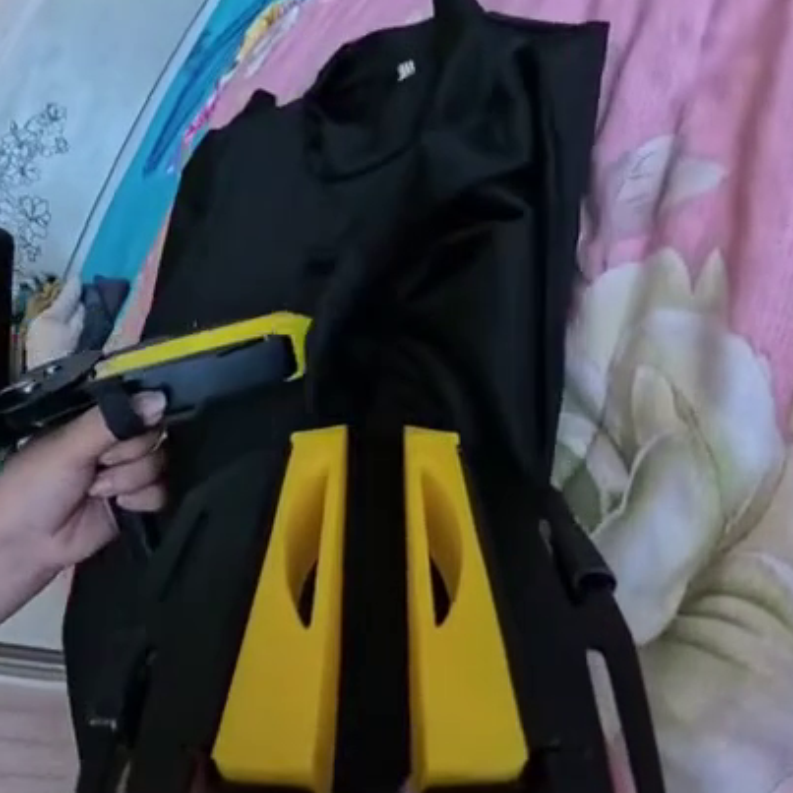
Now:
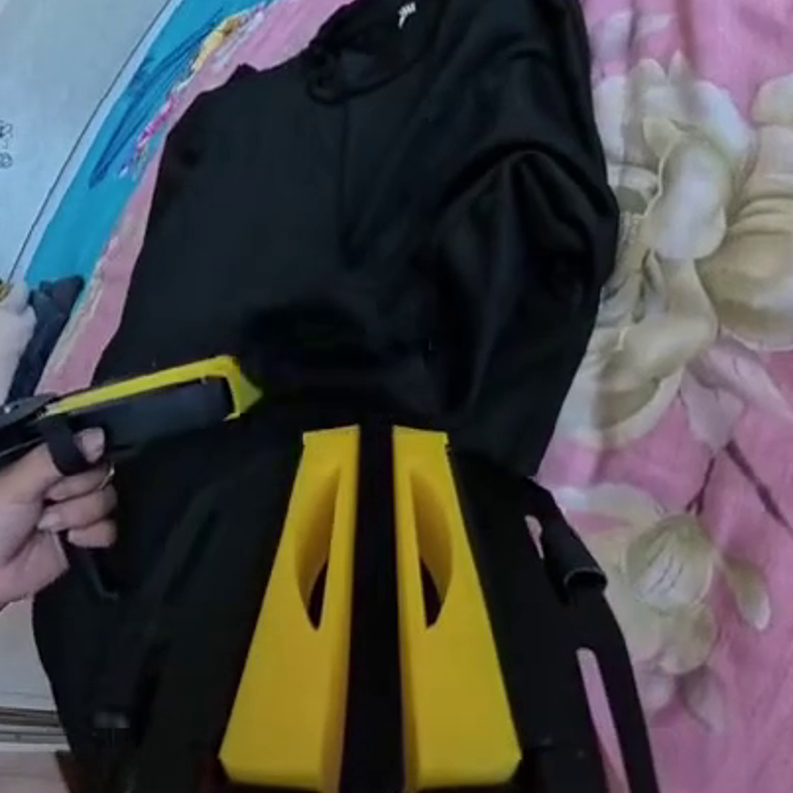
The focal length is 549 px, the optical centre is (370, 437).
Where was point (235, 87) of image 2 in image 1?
[243, 126]
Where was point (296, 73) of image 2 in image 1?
[298, 123]
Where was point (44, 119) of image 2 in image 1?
[99, 100]
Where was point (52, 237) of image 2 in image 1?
[107, 228]
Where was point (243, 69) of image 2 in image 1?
[258, 97]
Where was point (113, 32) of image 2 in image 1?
[168, 5]
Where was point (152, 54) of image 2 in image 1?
[209, 28]
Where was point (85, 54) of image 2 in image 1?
[140, 30]
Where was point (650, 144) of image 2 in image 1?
[638, 414]
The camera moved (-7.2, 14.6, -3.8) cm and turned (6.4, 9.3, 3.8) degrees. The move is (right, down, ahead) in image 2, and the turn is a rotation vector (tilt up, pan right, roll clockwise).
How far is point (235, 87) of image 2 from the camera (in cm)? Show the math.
Same point in image 1: (243, 126)
Lens distortion: too large to triangulate
Depth by eye ~ 51.2 cm
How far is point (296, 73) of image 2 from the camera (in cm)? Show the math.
Same point in image 1: (298, 123)
Lens distortion: too large to triangulate
Depth by eye ~ 46.8 cm
